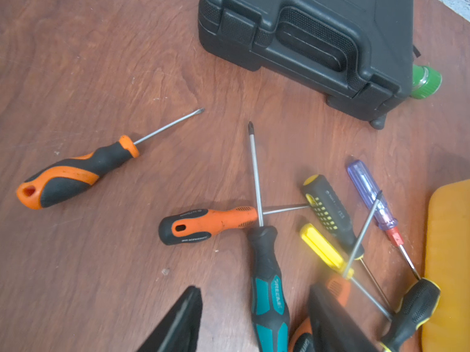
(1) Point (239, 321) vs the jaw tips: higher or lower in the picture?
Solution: lower
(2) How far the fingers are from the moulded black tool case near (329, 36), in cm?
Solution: 24 cm
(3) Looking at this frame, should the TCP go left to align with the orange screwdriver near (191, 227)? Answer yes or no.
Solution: yes
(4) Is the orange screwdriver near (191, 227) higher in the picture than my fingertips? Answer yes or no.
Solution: yes
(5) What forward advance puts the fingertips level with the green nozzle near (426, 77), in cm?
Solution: 24 cm
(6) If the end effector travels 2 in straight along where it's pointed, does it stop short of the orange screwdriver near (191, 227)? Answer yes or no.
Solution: yes
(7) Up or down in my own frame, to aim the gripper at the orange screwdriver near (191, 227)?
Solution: down
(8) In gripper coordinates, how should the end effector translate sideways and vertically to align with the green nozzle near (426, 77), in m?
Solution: right: 0.23 m; up: 0.07 m
